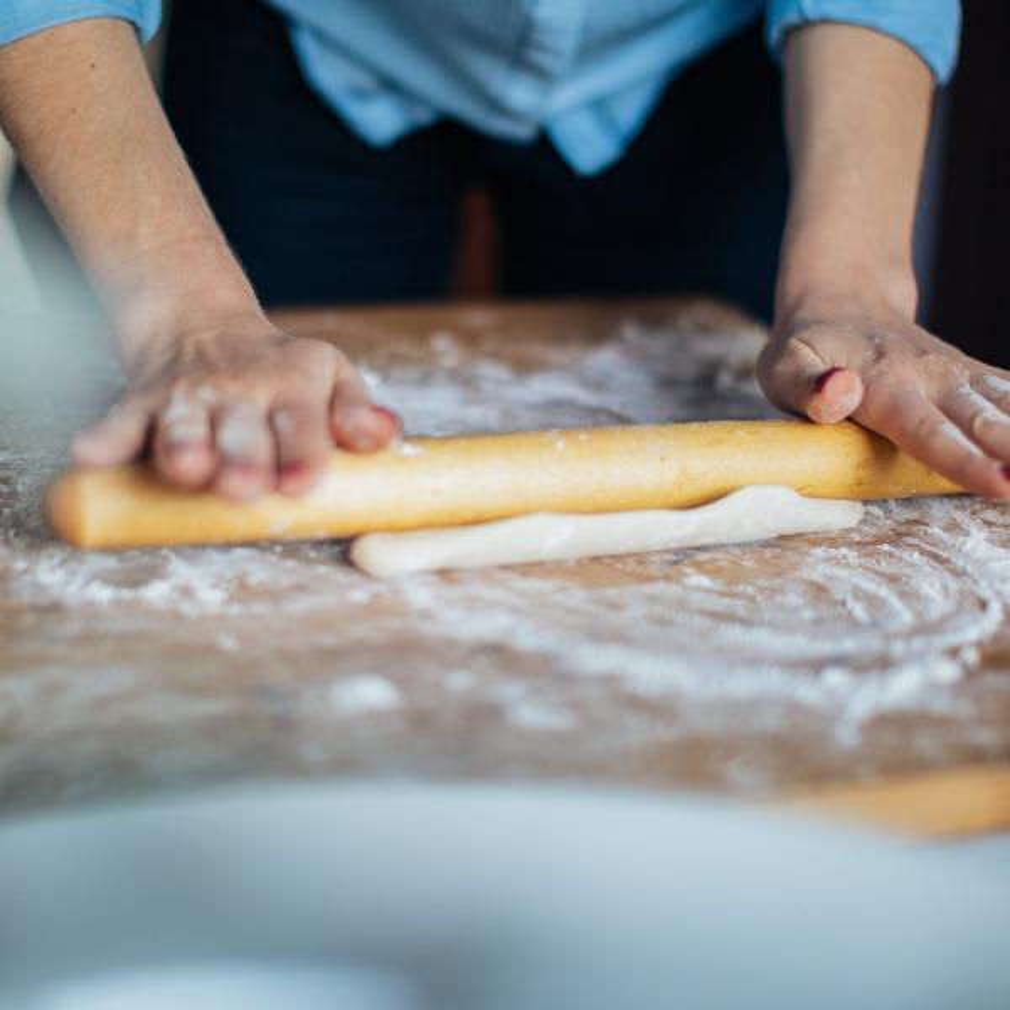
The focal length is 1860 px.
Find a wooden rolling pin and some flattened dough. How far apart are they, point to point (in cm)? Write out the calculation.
Wooden rolling pin: at (499, 482), depth ≈ 79.2 cm
Flattened dough: at (603, 532), depth ≈ 79.7 cm
Offset in the image plane ≈ 5.0 cm
Depth offset = 79.7 - 79.2 = 0.5 cm
Total distance = √(offset in the image plane² + depth offset²) = √(5.0² + 0.5²) = 5.0 cm
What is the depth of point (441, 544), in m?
0.78
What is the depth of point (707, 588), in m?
0.78
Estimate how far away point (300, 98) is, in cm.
114.7
